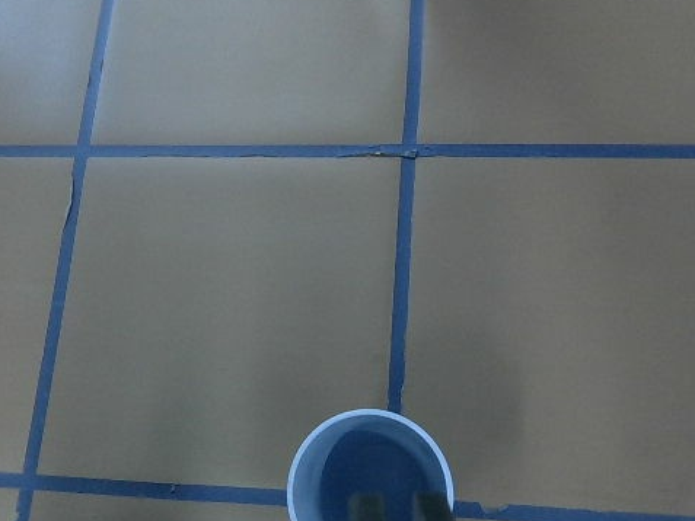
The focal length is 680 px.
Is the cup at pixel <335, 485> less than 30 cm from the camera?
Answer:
No
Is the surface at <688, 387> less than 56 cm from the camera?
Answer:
Yes
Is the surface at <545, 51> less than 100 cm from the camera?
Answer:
Yes
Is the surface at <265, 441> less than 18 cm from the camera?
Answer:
No
